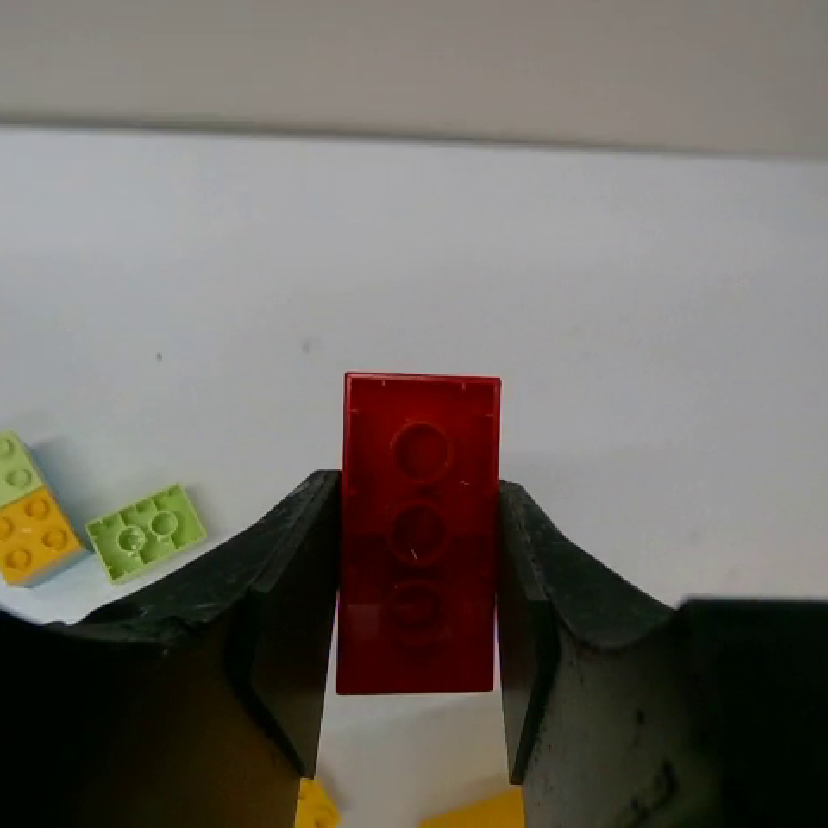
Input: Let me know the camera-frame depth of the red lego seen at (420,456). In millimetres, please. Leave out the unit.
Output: 133
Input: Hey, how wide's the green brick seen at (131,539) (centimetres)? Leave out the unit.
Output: 3.0
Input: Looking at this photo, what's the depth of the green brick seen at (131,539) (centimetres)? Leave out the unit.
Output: 31.6
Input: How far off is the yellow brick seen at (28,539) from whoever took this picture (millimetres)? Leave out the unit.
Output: 287
